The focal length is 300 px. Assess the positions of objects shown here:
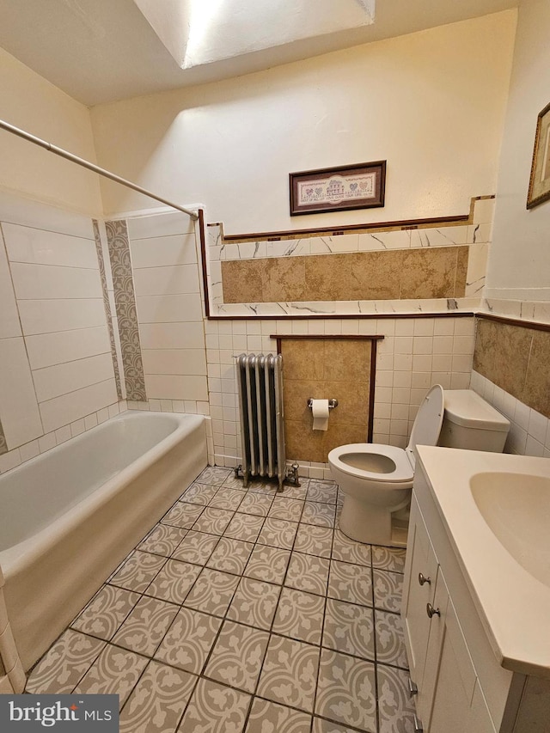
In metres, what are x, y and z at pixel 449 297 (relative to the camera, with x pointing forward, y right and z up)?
(1.67, 0.97, 0.38)

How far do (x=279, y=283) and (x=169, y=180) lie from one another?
0.97m

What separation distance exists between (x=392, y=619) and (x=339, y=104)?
96.1 inches

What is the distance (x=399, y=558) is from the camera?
4.86 feet

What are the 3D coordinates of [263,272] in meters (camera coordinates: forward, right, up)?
(1.89, -0.07, 0.59)

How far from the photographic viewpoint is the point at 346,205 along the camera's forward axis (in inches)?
66.7

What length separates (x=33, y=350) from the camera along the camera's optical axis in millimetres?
1696

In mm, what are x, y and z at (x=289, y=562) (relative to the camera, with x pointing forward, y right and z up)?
(1464, 69, -950)

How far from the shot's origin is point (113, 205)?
2098 millimetres

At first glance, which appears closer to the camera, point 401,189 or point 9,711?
point 9,711

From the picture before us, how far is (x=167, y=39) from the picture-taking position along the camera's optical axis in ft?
4.92

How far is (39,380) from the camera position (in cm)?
174

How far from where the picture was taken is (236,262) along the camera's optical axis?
75.6 inches

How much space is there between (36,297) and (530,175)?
2.45 m

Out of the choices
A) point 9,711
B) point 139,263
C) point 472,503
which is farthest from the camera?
point 139,263

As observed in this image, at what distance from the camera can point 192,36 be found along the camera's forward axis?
1595mm

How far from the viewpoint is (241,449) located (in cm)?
220

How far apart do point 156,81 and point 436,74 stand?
4.99 ft

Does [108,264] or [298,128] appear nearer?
[298,128]

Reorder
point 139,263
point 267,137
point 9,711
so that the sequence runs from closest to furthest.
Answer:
point 9,711, point 267,137, point 139,263

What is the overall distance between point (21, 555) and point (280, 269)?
5.74 ft

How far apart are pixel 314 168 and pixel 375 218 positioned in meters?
0.45

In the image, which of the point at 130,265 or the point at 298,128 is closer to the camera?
the point at 298,128
